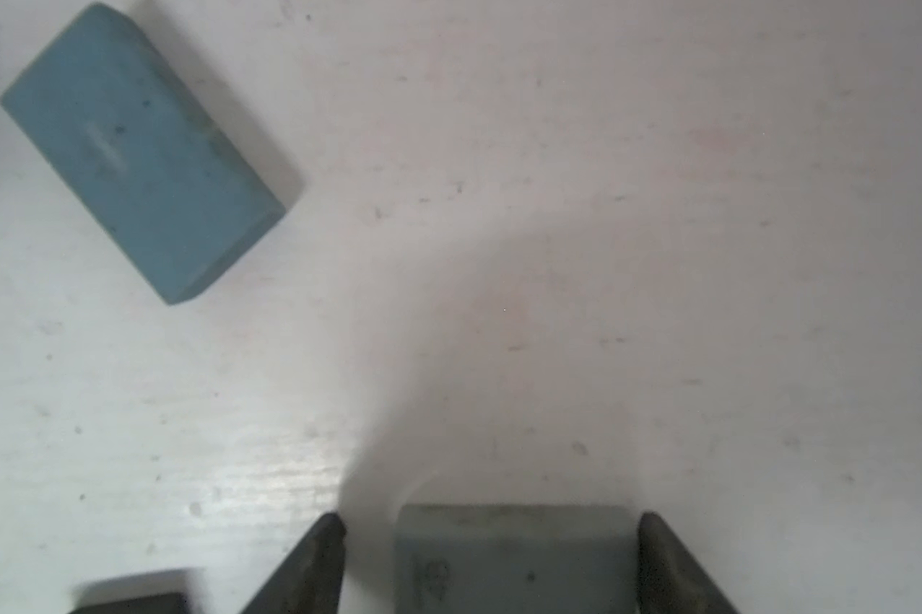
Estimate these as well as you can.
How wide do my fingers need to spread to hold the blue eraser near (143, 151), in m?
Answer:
0.025 m wide.
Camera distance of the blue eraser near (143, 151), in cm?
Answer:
The depth is 8.0 cm.
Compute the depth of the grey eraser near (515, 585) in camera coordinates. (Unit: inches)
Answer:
About 3.3 in.
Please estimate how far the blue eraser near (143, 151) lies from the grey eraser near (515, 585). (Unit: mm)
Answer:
I get 93 mm.
